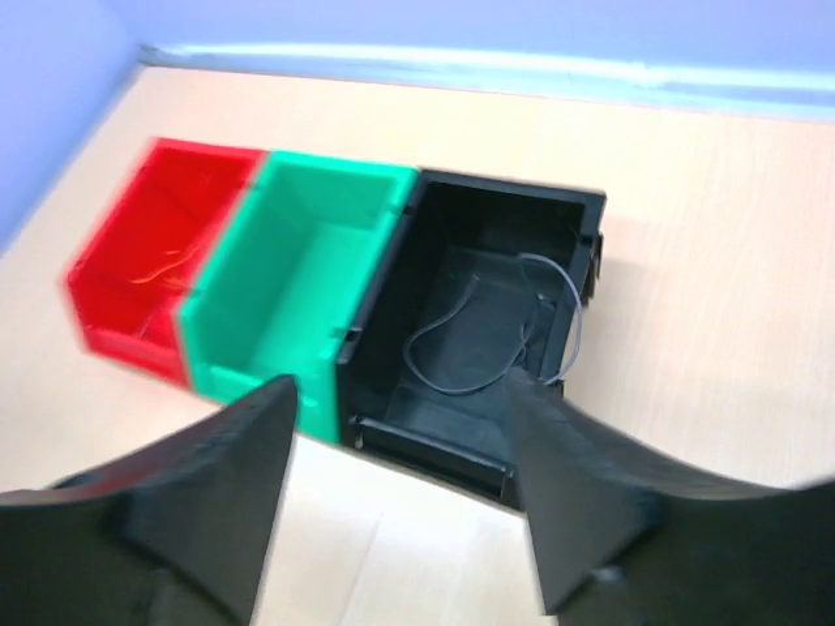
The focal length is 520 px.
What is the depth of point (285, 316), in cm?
40.7
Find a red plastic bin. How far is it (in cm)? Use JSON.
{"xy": [132, 277], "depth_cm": 41.4}
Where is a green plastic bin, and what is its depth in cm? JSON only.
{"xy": [268, 312], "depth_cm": 40.1}
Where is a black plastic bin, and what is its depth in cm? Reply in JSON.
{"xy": [465, 228], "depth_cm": 36.6}
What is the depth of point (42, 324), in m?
0.476
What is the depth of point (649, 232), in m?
0.363
